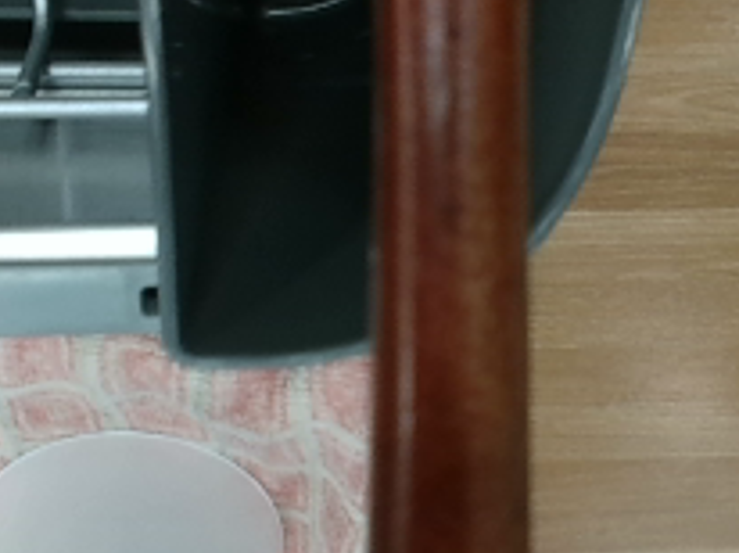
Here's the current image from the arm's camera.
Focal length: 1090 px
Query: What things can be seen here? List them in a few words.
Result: Brown handle, dark container, metal rack, pale round object, patterned mat, wood-look surface
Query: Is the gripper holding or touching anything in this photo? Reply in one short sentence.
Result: No gripper fingers can be made out, so it isn't clear whether anything is being held or touched.
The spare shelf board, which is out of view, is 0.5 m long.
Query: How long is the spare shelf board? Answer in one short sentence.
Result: The spare shelf board is 0.5 m long.
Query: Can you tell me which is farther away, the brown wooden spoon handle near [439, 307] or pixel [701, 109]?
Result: pixel [701, 109]
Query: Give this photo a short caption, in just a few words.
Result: Close-up of a kitchen-style rack and handle
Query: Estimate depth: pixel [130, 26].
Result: 23.7 cm
